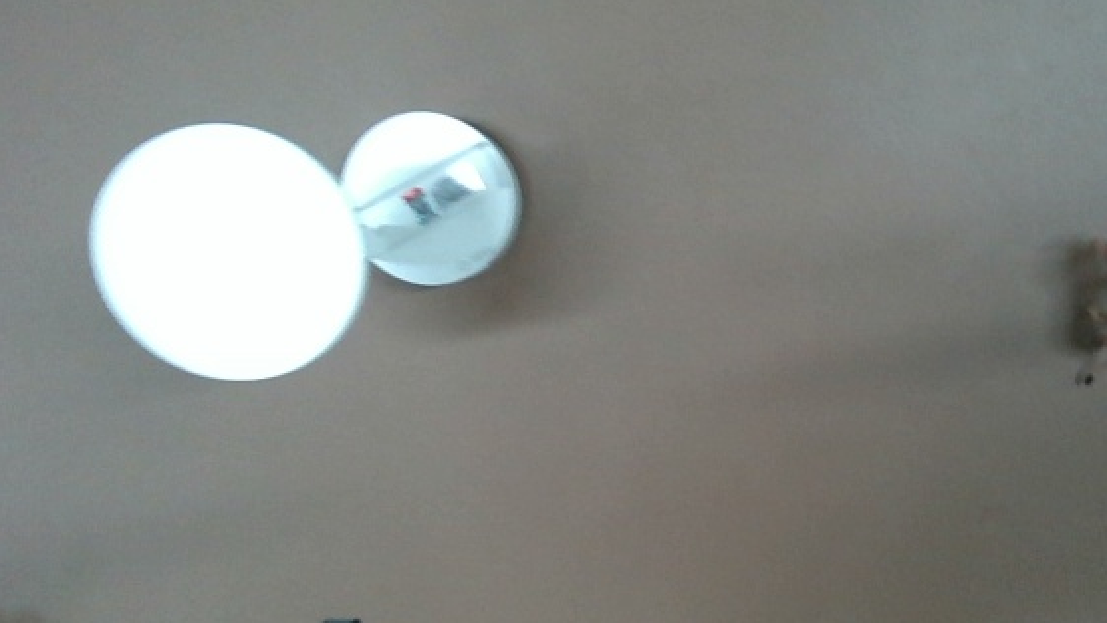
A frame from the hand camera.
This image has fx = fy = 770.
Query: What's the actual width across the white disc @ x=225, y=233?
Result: 11.8 cm.
